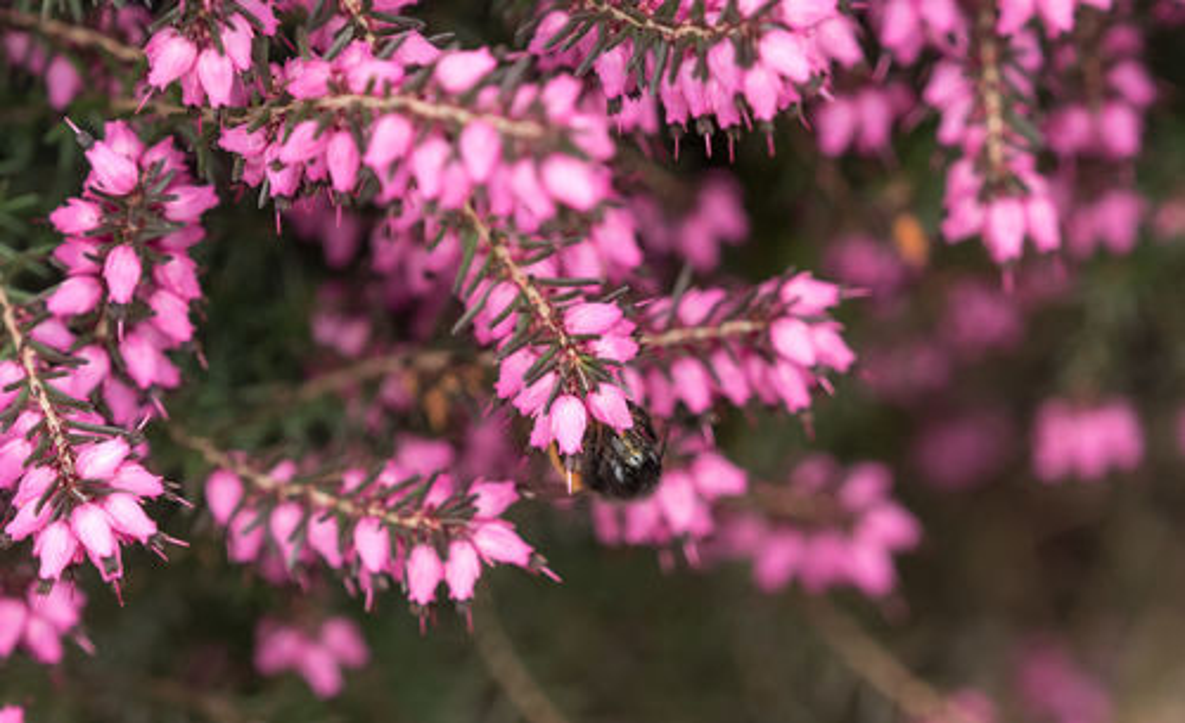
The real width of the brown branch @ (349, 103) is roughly 0.2 centimeters.
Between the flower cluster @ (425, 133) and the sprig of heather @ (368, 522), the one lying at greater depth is the sprig of heather.
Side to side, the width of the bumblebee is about 1.1 centimeters.
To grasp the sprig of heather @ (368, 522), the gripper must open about 2.0 centimeters.
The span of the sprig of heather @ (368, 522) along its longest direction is 4.9 centimeters.
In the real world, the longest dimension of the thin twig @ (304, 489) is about 4.4 centimeters.
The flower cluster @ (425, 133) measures 2.2 centimeters across.
